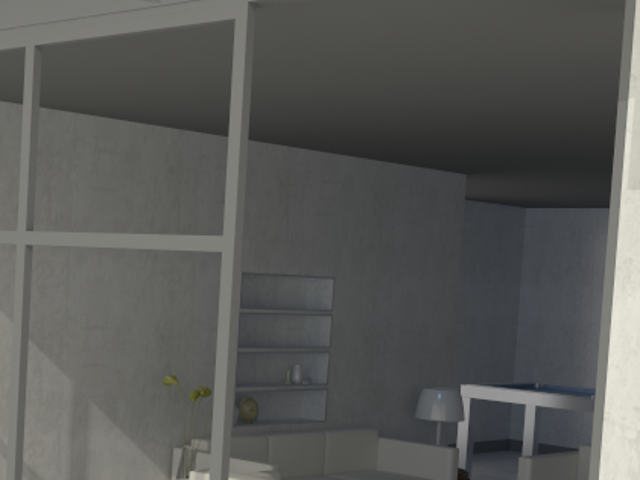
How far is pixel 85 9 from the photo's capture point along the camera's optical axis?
4621 millimetres

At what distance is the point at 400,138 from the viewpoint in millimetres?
8107

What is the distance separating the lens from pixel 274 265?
8775 mm

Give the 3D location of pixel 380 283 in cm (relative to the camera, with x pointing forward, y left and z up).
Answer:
(966, -42, -31)

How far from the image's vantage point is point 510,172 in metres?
10.1

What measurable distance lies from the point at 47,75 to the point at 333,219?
349 centimetres

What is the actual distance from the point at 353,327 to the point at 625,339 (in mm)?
6160

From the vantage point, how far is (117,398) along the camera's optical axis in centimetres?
774

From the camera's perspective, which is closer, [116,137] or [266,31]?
[266,31]

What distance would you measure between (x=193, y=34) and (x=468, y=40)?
960 mm

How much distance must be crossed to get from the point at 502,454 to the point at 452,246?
13.3 ft

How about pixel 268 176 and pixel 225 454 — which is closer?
pixel 225 454

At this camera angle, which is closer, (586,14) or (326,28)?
(586,14)

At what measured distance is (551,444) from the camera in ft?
45.5

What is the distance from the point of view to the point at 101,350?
300 inches

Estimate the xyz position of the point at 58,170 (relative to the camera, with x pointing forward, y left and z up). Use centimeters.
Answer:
(737, 143, 39)

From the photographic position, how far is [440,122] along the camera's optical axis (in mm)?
7215

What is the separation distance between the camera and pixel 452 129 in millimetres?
7538

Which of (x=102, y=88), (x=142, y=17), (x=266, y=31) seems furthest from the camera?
(x=102, y=88)

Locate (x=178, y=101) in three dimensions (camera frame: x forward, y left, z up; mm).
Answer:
(6768, 705, 691)

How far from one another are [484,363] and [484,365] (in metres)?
0.02

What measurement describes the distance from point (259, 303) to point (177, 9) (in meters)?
4.78

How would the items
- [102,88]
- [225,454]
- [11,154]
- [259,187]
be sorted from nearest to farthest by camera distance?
[225,454]
[102,88]
[11,154]
[259,187]
